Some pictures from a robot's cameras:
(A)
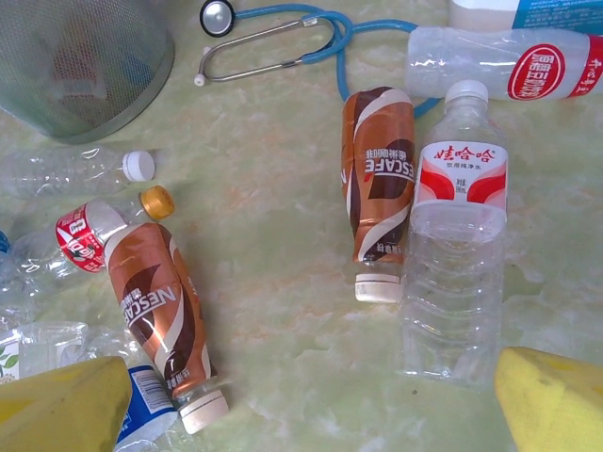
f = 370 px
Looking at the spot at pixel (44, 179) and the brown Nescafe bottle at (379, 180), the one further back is the spot at pixel (44, 179).
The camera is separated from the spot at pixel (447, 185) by 241 mm.
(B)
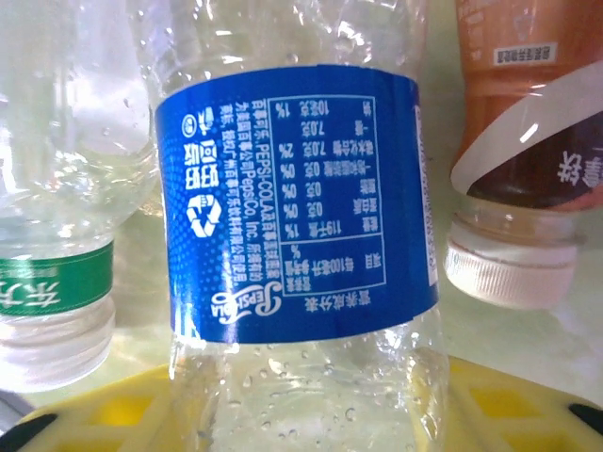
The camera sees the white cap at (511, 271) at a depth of 92 mm.
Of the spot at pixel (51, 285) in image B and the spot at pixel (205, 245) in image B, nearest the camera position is the spot at pixel (205, 245) in image B.
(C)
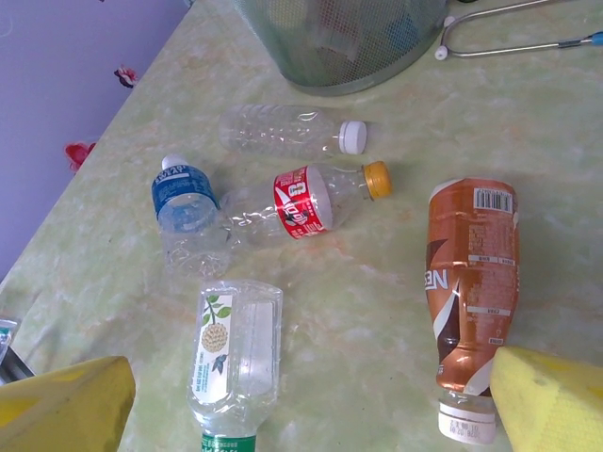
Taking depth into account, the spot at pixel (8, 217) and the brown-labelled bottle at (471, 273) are 702 mm apart.
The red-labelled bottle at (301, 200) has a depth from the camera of 303 mm.
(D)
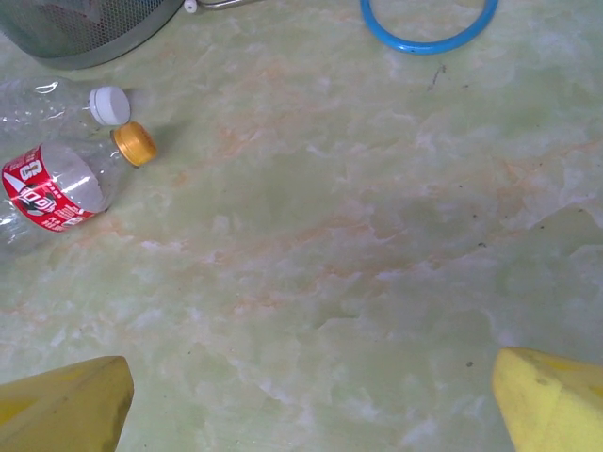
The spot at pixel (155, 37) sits 360 mm from the camera.
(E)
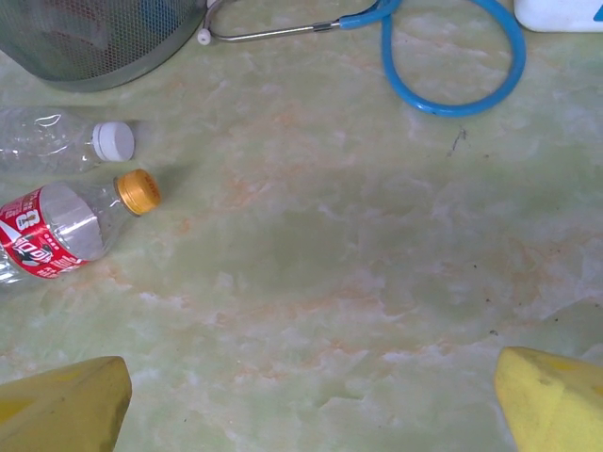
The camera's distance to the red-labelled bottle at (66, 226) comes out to 239 mm.
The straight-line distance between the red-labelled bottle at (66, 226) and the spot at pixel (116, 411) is 191 mm.
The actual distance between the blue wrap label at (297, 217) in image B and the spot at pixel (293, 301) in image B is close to 14 mm.
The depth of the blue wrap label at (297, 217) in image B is 63 mm.
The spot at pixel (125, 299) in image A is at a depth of 277 mm.
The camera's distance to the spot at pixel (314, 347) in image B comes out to 64 mm.
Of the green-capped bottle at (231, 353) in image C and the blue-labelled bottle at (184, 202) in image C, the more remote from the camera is the blue-labelled bottle.
